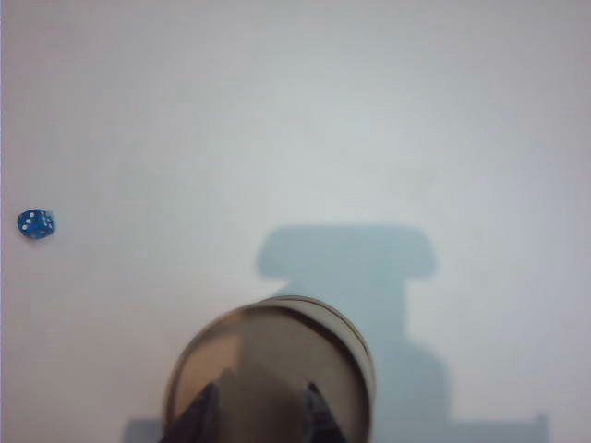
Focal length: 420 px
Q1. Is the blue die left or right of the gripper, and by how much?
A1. left: 4.9 in

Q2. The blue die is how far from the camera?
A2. about 8.3 in

